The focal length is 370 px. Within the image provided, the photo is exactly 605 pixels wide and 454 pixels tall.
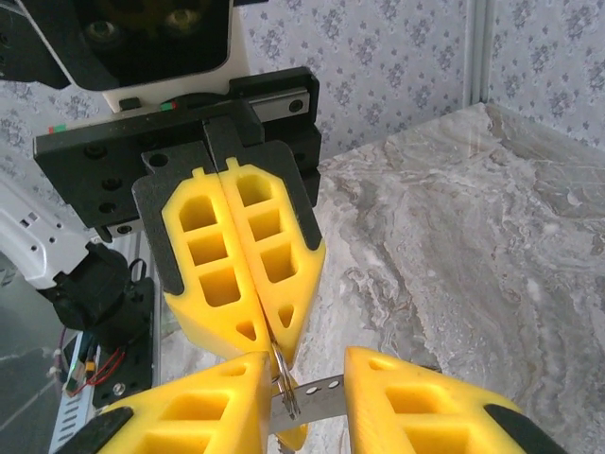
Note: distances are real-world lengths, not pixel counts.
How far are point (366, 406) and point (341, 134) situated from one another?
2.506 feet

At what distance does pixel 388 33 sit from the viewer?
69.9 centimetres

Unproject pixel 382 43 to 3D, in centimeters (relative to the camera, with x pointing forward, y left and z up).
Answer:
(70.8, -15.2, 35.4)

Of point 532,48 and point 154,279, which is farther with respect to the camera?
point 532,48

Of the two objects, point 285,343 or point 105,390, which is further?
point 105,390

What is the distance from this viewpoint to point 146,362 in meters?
0.47

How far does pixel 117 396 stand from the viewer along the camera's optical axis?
1.433 ft

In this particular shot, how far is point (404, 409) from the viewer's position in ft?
0.24

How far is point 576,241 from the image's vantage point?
45.7 centimetres

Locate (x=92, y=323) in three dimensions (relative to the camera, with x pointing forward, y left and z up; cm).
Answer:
(43.3, 25.0, -11.4)

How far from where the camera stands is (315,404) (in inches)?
4.24

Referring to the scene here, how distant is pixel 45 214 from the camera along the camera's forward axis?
0.39 meters

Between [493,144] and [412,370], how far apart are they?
0.68m

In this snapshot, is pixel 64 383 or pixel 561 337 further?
pixel 64 383

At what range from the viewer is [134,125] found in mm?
121

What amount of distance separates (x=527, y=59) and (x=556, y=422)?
2.041 feet

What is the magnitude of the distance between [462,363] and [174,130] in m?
0.37
